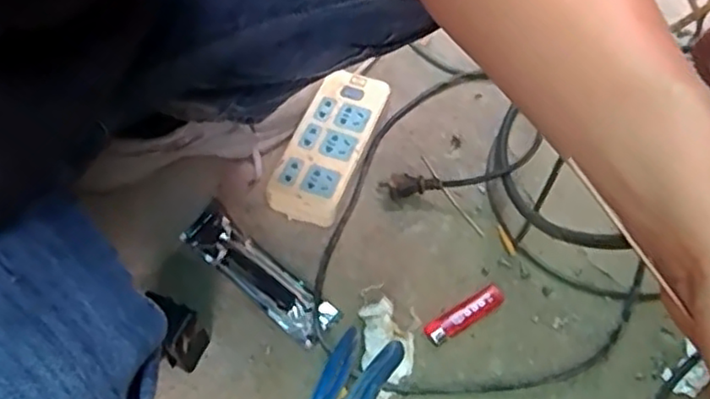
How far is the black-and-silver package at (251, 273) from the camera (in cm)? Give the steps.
Opposite edges: (198, 217), (327, 331)
Actual size ~ 17.0 cm
Size in pixels = sqrt((327 - 198)**2 + (331 - 217)**2) = 172 px
Focal length ~ 680 px
Depth = focal length * actual size / size in pixels = 680 * 17.0 / 172 = 67.2 cm
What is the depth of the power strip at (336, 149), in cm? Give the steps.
Opposite edges: (355, 73), (290, 220)
Actual size ~ 17.3 cm
Size in pixels = sqrt((355 - 290)**2 + (220 - 73)**2) = 161 px
Depth = focal length * actual size / size in pixels = 680 * 17.3 / 161 = 73.1 cm
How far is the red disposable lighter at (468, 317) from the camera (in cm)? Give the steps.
Opposite edges: (427, 338), (501, 291)
Actual size ~ 8.5 cm
Size in pixels = sqrt((501 - 427)**2 + (338 - 291)**2) = 88 px
Depth = focal length * actual size / size in pixels = 680 * 8.5 / 88 = 65.7 cm
